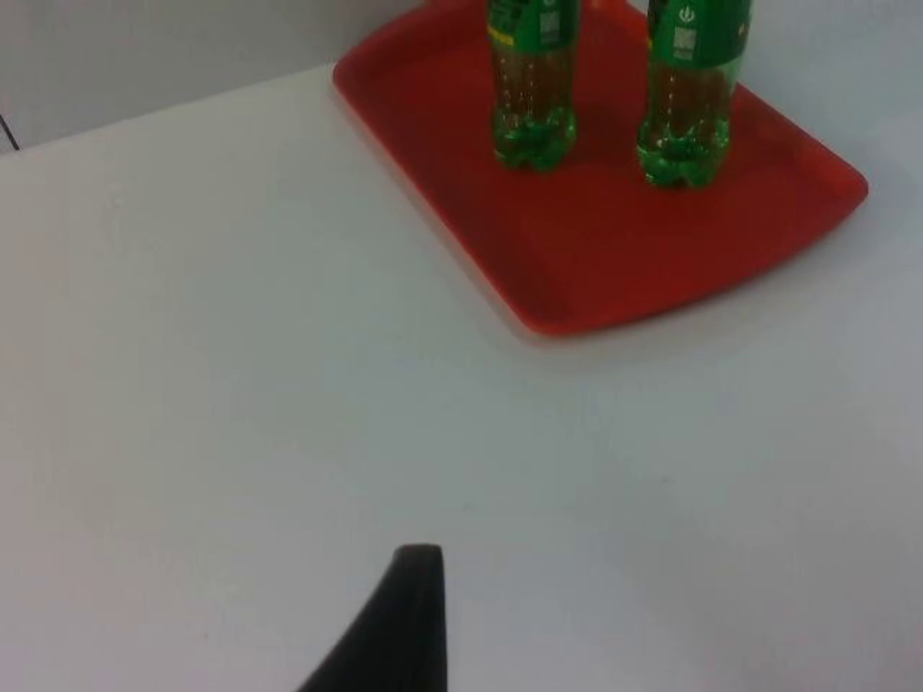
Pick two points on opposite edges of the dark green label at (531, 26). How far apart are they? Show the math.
True size ≈ 5.5 cm
Edge pixels: (488, 26), (577, 26)
Apparent size = 577 − 488 = 89 px
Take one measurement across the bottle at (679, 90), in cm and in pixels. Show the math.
True size ≈ 5.3 cm
Edge pixels: (647, 88), (732, 95)
Apparent size = √((732 − 647)² + (95 − 88)²) = 85 px
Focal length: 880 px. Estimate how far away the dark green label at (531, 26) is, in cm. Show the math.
Depth = focal length × true size ÷ apparent size = 880 × 5.5 ÷ 89 = 54.4 cm
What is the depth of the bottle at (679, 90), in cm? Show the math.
Depth = focal length × true size ÷ apparent size = 880 × 5.3 ÷ 85 = 54.9 cm
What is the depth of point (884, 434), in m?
0.474
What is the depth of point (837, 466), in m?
0.464
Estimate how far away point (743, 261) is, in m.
0.554
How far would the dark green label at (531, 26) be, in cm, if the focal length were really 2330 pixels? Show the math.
Depth = focal length × true size ÷ apparent size = 2330 × 5.5 ÷ 89 = 144.0 cm
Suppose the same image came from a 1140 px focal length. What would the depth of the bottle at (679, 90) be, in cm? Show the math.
Depth = focal length × true size ÷ apparent size = 1140 × 5.3 ÷ 85 = 71.1 cm
